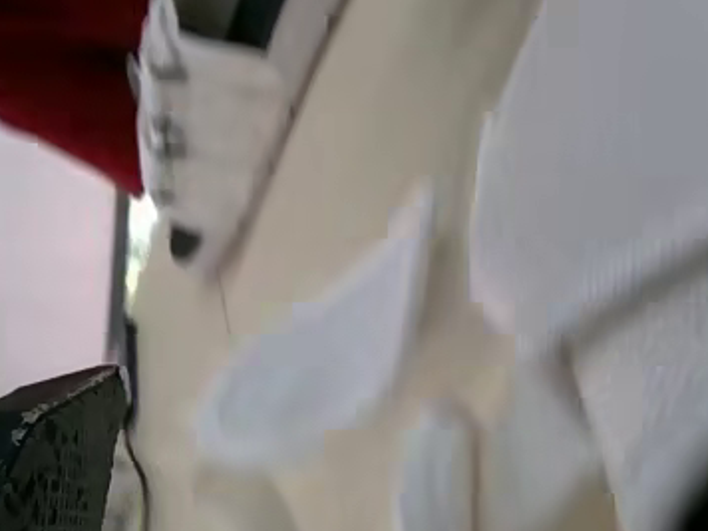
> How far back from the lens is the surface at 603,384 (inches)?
2.7 inches
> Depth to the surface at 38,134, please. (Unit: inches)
33.9 inches
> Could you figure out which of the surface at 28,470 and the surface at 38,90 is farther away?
The surface at 38,90
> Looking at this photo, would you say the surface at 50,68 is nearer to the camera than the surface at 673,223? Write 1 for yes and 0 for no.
0
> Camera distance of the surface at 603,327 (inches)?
2.8 inches
